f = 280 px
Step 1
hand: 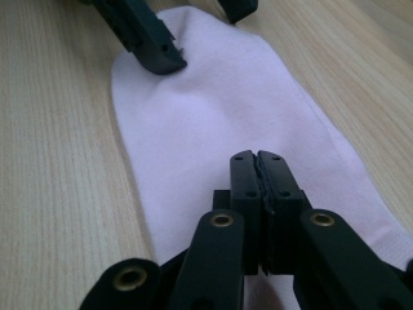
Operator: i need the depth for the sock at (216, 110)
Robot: 11.3cm
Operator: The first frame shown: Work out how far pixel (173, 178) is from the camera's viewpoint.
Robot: 10.0cm
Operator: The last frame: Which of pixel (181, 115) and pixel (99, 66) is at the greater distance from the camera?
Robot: Pixel (99, 66)
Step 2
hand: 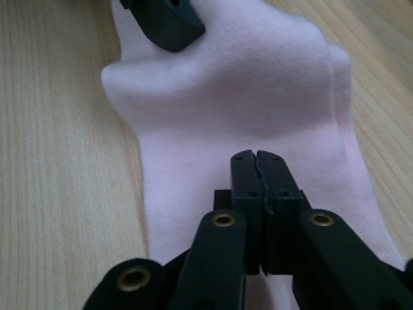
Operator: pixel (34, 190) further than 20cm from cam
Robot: Nope
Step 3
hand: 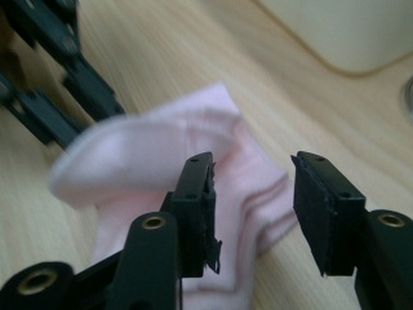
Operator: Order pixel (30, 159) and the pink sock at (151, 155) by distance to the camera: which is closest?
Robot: The pink sock at (151, 155)
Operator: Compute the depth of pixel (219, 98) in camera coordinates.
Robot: 17.3cm
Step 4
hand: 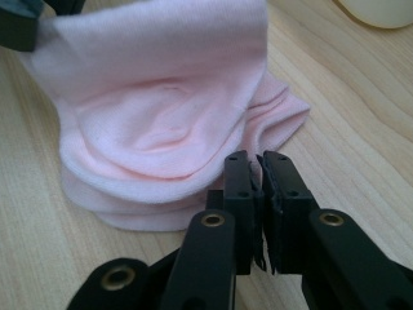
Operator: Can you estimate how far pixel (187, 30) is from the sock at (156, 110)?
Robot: 3.0cm
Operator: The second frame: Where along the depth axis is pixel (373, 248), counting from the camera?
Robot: 8.7cm
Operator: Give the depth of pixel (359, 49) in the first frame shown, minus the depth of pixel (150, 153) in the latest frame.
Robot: 6.2cm
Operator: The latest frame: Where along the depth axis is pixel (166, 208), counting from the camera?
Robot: 9.5cm
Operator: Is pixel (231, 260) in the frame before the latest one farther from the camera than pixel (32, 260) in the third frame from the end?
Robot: Yep
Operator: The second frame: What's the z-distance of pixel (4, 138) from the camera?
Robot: 12.6cm
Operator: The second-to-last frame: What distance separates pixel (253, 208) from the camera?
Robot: 13.9cm
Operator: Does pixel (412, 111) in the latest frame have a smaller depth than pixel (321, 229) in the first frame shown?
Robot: Nope
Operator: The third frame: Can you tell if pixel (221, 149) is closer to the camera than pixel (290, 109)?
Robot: Yep
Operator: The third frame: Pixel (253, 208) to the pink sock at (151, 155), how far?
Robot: 5.7cm
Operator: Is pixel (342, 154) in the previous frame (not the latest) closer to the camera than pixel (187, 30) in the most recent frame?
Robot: Nope
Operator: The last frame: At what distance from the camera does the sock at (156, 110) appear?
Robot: 9.9cm
